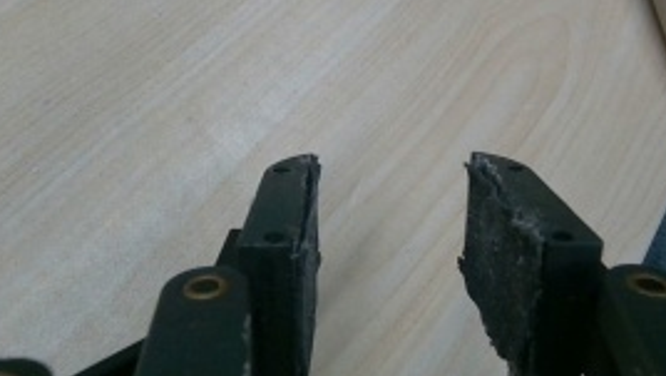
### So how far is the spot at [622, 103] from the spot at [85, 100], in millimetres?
172 millimetres

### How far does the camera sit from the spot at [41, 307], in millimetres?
129 millimetres

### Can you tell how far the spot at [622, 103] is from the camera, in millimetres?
182 millimetres

